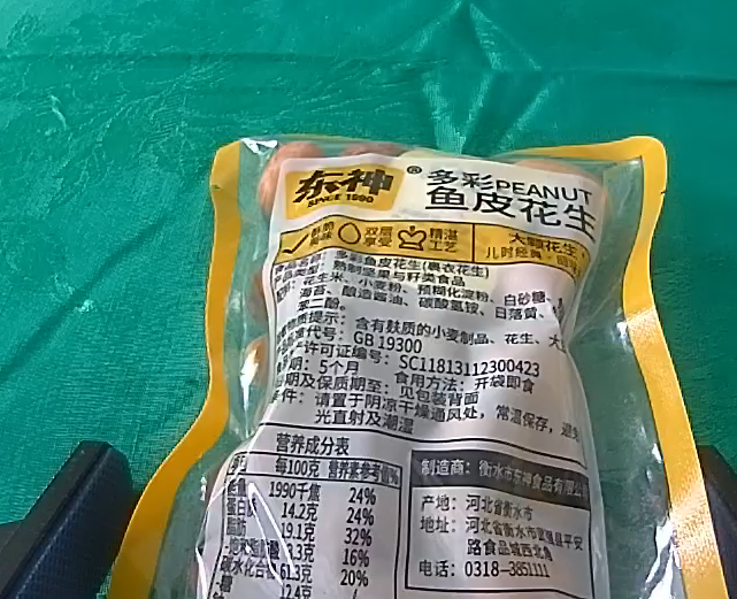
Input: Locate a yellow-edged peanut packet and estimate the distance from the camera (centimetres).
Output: (421, 488), 9.3 cm
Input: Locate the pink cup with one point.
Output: no pink cup visible
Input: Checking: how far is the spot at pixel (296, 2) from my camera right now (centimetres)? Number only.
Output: 20.2
